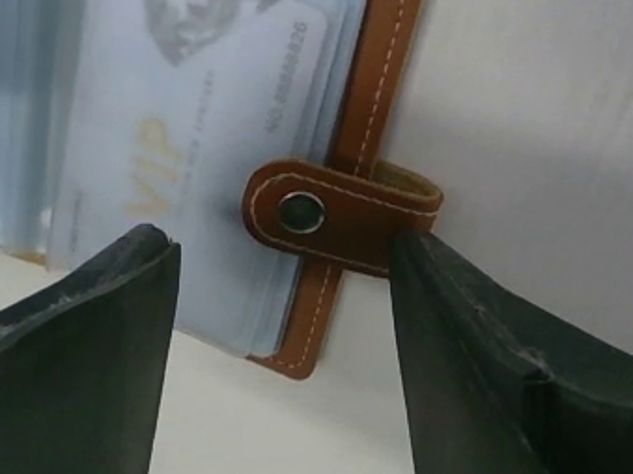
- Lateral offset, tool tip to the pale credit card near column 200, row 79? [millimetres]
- Left 21 millimetres.
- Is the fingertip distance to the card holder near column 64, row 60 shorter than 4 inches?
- Yes.
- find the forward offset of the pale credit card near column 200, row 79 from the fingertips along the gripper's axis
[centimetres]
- Approx. 2.8 centimetres.
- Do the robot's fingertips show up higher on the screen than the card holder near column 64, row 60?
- No.
